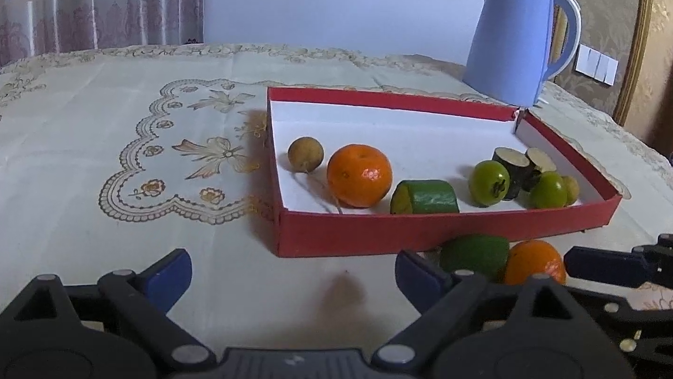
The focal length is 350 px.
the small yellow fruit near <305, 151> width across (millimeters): 26
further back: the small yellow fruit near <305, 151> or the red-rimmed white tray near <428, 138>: red-rimmed white tray
